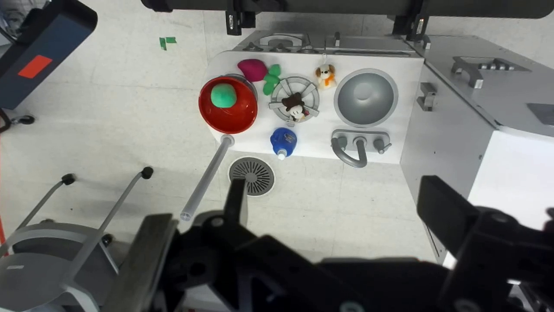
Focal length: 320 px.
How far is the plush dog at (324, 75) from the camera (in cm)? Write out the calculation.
Physical span ≈ 5.9 cm
Opposite edges: (324, 64), (326, 88)
Span in the image = √((326 - 324)² + (88 - 64)²) = 24 px
Depth = focal length × physical span / span in the image = 320 × 5.9 / 24 = 78.7 cm
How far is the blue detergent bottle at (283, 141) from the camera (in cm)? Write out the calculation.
Physical span ≈ 7.9 cm
Opposite edges: (274, 151), (293, 132)
Span in the image = √((293 - 274)² + (151 - 132)²) = 27 px
Depth = focal length × physical span / span in the image = 320 × 7.9 / 27 = 93.6 cm
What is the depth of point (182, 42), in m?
1.322
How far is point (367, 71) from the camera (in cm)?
81.2
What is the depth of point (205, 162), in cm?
163.1
